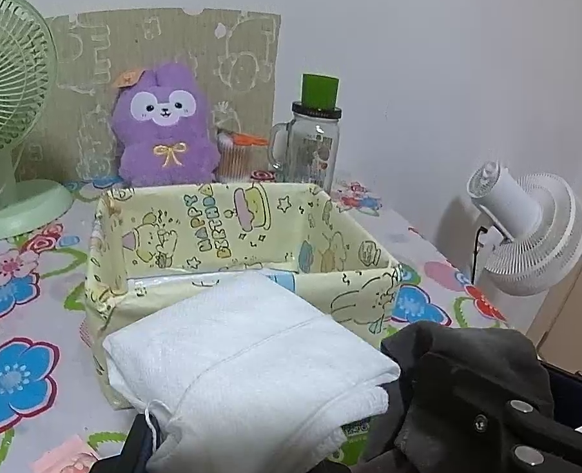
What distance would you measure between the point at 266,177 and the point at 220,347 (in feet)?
1.86

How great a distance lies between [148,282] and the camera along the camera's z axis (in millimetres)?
333

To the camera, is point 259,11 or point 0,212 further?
point 259,11

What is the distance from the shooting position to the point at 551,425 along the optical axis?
7.4cm

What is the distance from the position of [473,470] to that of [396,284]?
167mm

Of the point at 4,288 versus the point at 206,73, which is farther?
the point at 206,73

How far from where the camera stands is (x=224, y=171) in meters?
0.60

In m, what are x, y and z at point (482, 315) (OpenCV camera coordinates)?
(0.216, 0.075, 0.400)

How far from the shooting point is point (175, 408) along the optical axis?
94mm

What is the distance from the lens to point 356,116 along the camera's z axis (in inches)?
28.23

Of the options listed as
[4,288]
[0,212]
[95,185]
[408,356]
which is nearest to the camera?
[408,356]

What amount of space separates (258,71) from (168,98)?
0.17 m

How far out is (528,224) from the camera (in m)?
0.71

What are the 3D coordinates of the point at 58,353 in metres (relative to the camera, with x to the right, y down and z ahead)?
(-0.181, 0.086, 0.261)

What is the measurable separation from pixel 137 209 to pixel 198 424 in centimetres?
25.9

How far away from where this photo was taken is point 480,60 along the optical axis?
29.22 inches

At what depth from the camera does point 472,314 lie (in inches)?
15.68
